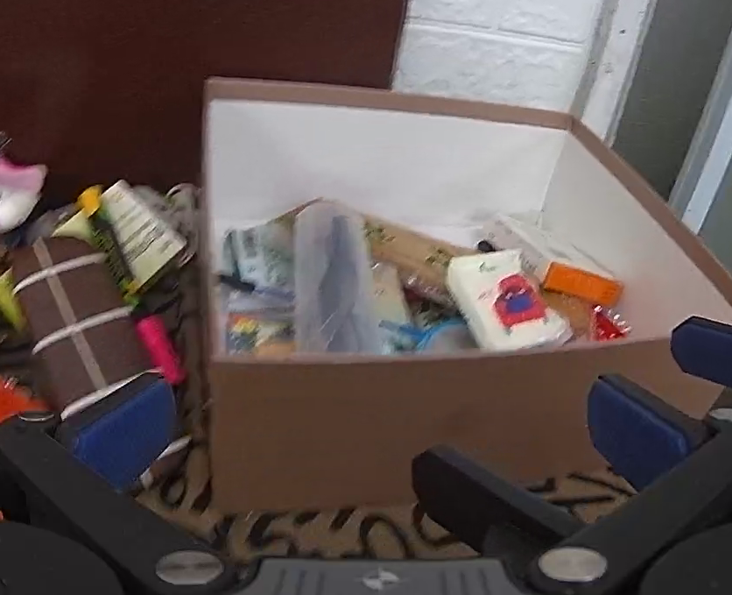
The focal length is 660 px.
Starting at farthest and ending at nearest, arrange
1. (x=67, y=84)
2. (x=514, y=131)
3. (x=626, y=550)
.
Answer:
(x=514, y=131) → (x=67, y=84) → (x=626, y=550)

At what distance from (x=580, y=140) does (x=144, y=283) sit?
1.147 ft

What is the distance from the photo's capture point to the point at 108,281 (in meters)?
0.346

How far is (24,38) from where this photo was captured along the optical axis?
0.375 m

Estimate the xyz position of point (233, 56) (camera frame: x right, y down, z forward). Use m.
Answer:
(-0.093, -0.165, 0.422)

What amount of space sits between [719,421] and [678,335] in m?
0.121

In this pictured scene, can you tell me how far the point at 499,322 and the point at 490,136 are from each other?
0.634ft

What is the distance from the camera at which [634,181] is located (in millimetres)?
436

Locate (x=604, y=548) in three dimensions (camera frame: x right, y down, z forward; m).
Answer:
(0.025, 0.028, 0.064)

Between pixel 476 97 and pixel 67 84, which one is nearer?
pixel 67 84

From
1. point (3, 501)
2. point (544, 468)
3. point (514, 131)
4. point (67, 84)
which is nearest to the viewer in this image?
point (3, 501)

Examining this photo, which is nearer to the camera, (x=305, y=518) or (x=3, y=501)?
(x=3, y=501)

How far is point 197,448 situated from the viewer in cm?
32.8

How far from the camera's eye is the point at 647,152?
173.3 centimetres

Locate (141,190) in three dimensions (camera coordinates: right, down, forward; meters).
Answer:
(-0.160, -0.073, 0.440)

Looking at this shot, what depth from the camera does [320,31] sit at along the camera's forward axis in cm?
42.7

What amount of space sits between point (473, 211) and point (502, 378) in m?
0.291

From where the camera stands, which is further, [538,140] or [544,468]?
[538,140]

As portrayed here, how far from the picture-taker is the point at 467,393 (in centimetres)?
27.5

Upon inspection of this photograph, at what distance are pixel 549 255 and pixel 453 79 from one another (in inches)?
7.31

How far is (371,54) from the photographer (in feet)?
1.468

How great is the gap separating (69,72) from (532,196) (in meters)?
0.387

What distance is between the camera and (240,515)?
1.027 feet
